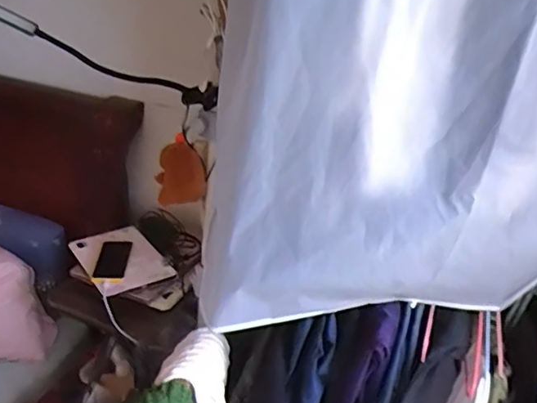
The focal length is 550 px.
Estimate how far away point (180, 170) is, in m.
1.076
